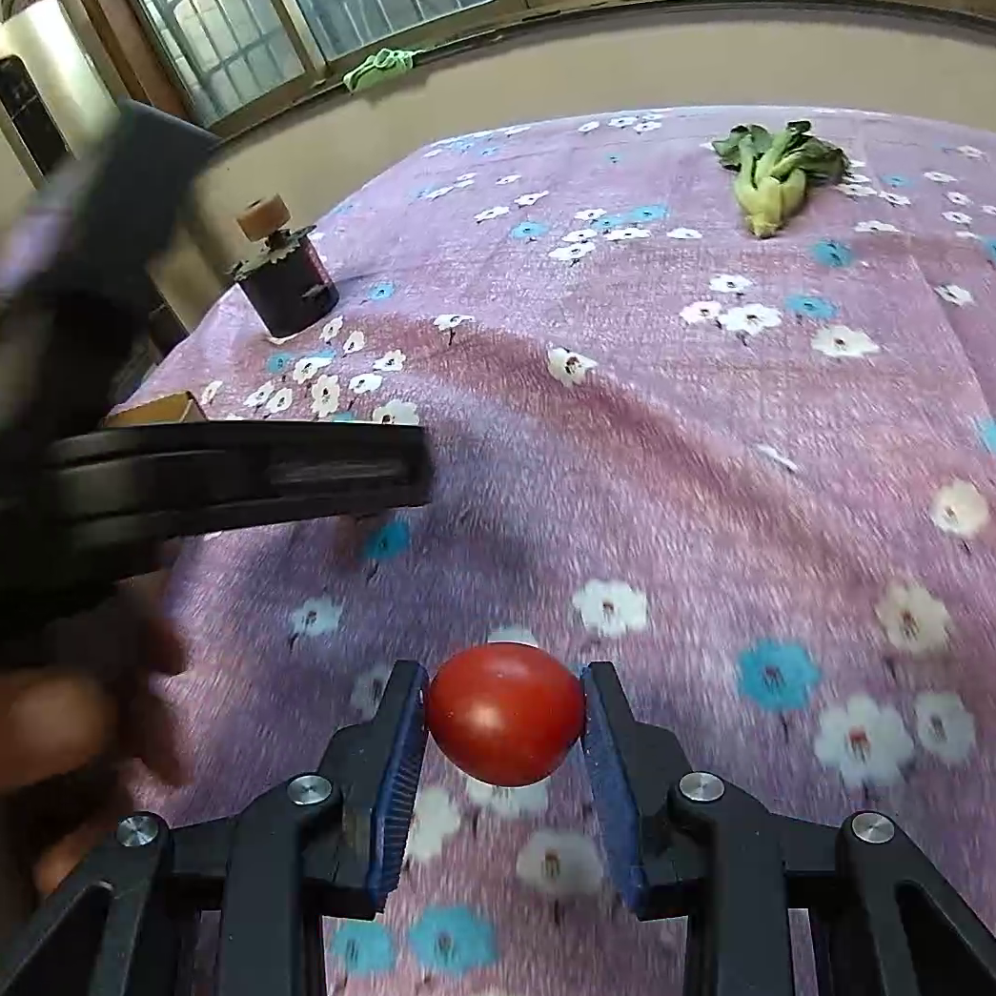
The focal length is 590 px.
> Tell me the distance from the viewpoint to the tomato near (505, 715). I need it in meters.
0.104 meters
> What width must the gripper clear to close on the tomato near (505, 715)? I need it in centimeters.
3.1 centimeters
